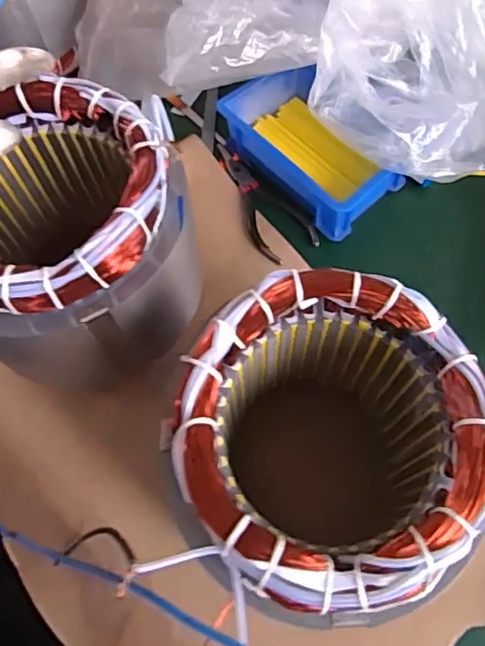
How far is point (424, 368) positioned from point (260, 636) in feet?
0.68

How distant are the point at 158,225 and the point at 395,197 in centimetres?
23.9

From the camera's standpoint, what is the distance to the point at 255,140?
0.44 meters

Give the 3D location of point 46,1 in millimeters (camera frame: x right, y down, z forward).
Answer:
(-171, -282, 478)

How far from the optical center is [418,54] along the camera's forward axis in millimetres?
445

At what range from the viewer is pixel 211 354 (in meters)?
0.26

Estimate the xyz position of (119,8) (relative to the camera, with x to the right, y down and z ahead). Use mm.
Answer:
(-112, -288, 493)

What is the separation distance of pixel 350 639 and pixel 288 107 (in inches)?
16.01

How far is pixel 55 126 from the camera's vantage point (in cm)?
34.8

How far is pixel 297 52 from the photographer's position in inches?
17.31

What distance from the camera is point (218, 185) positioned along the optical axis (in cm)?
47.8

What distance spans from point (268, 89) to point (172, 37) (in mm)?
95

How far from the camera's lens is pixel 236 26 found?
404mm

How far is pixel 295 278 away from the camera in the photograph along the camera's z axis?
271 mm

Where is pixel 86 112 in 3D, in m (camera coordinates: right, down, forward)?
(-0.093, -0.127, 0.335)

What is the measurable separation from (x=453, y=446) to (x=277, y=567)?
0.10m

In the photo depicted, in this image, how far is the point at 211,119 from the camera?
50.5 centimetres

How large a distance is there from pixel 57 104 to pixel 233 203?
0.597ft
